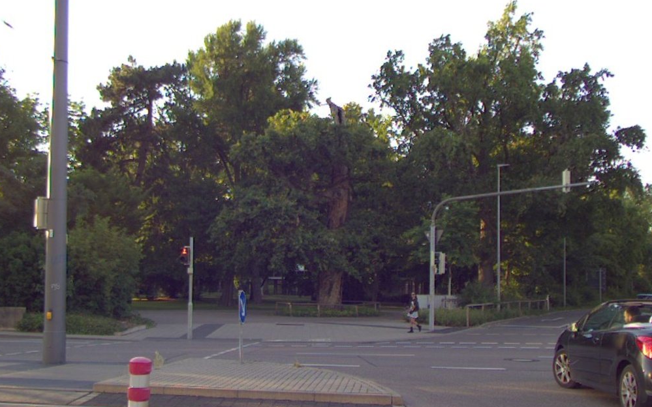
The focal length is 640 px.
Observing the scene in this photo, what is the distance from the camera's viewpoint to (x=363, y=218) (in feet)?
132

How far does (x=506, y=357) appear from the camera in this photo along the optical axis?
1436cm

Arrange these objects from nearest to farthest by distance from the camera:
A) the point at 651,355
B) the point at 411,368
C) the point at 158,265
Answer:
the point at 651,355 → the point at 411,368 → the point at 158,265

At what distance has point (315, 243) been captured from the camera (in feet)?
113

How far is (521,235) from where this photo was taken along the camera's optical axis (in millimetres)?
45443

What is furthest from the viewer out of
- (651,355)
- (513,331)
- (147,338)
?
(513,331)

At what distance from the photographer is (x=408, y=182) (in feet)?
137

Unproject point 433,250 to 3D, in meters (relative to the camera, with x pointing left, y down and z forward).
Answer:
(-4.37, 1.87, 26.70)

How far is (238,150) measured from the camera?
131 feet

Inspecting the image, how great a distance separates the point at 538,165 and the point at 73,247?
29.5 m

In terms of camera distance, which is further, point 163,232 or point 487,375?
point 163,232

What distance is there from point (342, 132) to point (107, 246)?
15.1 m

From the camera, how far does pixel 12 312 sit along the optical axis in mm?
22517

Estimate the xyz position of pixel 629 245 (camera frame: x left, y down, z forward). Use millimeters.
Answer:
(-32242, 4503, 71070)

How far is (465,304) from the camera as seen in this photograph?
1152 inches

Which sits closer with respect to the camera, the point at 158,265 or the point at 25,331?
the point at 25,331

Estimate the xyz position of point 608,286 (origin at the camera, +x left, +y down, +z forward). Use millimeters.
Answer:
(-30734, 8875, 72162)

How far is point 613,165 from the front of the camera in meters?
41.2

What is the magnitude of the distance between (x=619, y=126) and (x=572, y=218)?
8168 mm

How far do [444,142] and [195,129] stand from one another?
71.7 feet

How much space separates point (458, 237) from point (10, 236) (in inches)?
818

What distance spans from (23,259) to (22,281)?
0.86m
